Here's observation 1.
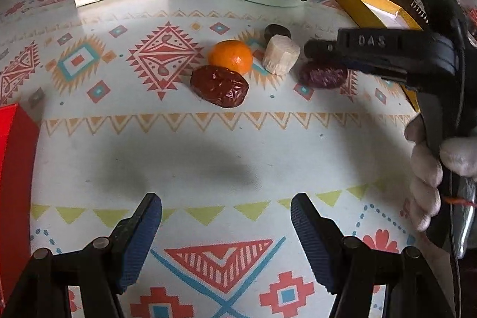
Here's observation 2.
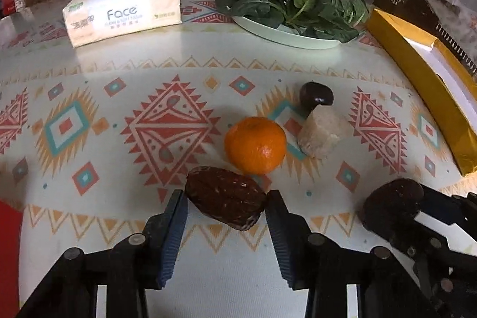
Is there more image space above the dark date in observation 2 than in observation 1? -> yes
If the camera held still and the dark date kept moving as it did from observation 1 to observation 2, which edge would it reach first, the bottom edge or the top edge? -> the bottom edge
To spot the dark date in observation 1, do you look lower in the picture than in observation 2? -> no
